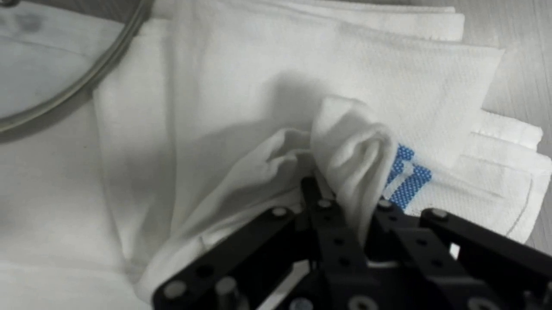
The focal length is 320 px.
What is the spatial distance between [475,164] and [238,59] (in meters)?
0.150

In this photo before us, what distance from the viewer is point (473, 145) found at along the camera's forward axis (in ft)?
0.607

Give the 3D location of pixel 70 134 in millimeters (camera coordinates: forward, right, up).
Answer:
(167, -109, 11)

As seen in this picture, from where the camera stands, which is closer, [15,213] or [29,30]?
[29,30]

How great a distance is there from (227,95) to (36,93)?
0.097 metres

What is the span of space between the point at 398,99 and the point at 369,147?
5.1cm

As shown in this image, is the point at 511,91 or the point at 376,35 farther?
the point at 511,91

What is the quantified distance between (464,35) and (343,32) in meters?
0.073

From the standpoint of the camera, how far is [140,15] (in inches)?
5.94

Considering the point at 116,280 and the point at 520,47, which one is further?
the point at 116,280

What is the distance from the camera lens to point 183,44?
148 mm

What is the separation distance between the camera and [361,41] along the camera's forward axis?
152mm

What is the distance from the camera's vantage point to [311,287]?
8.8cm

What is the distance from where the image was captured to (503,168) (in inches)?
7.45

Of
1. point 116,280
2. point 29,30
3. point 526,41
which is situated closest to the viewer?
point 29,30

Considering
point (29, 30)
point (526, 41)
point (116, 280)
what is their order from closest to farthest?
1. point (29, 30)
2. point (526, 41)
3. point (116, 280)

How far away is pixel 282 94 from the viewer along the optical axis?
0.156 m

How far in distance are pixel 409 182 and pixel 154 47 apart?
146 millimetres

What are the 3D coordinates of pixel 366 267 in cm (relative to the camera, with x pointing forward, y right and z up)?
(8.8, 2.5, -3.1)

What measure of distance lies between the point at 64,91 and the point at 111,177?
49 millimetres

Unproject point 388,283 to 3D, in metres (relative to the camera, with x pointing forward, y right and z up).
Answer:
(0.090, 0.032, -0.036)

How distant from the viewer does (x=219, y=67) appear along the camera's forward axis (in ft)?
0.485

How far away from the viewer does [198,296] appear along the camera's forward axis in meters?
0.080
